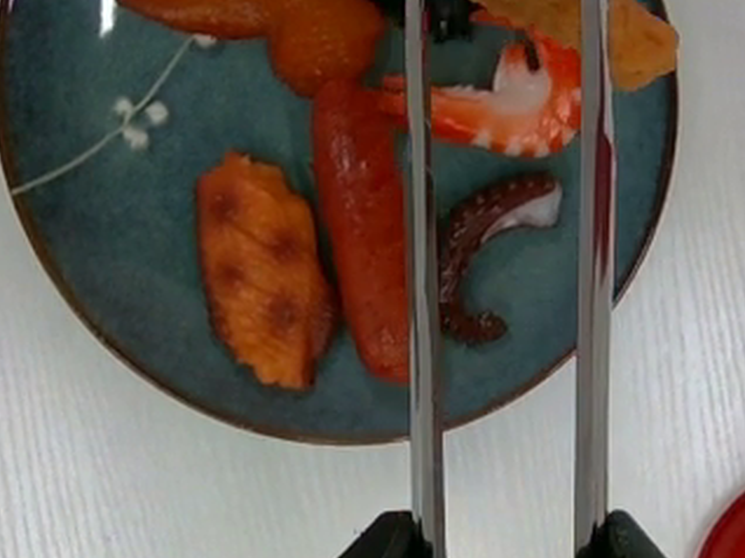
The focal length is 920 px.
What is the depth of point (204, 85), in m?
0.296
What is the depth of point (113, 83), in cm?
28.9
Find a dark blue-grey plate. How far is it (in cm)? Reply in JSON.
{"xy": [115, 109], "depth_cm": 29.1}
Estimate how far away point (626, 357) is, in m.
0.331
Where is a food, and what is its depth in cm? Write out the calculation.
Location: (270, 298)
Endpoints: (241, 155), (288, 387)
Size in the image = √((288 - 241)² + (387 - 155)²) = 237 px
True size ≈ 7.4 cm
Depth = focal length · true size / size in the image = 920 · 7.4 / 237 = 28.7 cm
